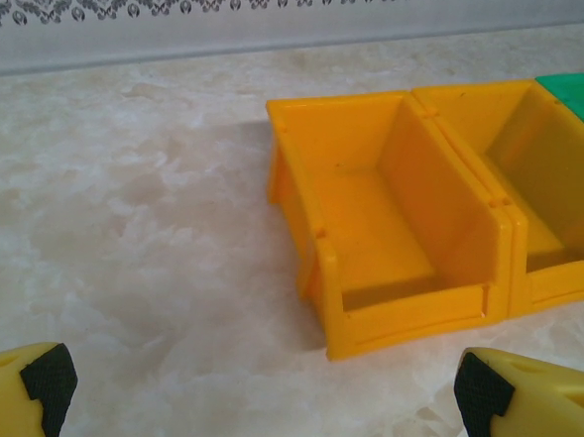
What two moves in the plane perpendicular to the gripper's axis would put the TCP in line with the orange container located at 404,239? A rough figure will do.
11 centimetres to the right; 8 centimetres down.
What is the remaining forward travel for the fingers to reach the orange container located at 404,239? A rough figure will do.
20 centimetres.
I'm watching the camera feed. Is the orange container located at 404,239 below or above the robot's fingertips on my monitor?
Above.
